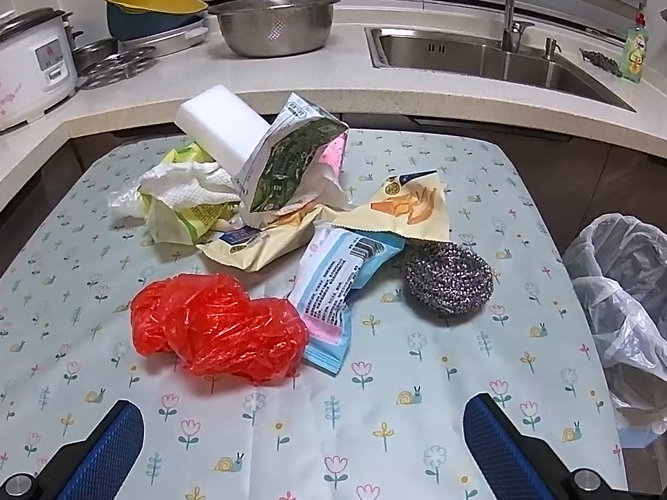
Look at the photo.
Query: Reading the objects left to right like words in a sentence, does the steel wool scrubber come after or before the white flower-printed rice cooker?
Result: After
Query: To keep the steel wool scrubber in view, which half of the photo should you cover, the right or left?
Result: Left
Query: Applying a synthetic depth-of-field filter focused right near the lens, which would lose less detail, the white flower-printed rice cooker or the steel wool scrubber?
Result: The steel wool scrubber
Query: If something struck the crumpled red plastic bag near (x=220, y=331) on its right as seen in the photo, would the crumpled red plastic bag near (x=220, y=331) move toward the middle or the edge of the frame?
Result: The edge
Query: If the photo is rotated 90 degrees clockwise, which ends up farther right: the white flower-printed rice cooker or the steel wool scrubber?
Result: The white flower-printed rice cooker
Query: To set a cup down right next to the white flower-printed rice cooker, which side of the image should it go on, right or left?
Result: Left
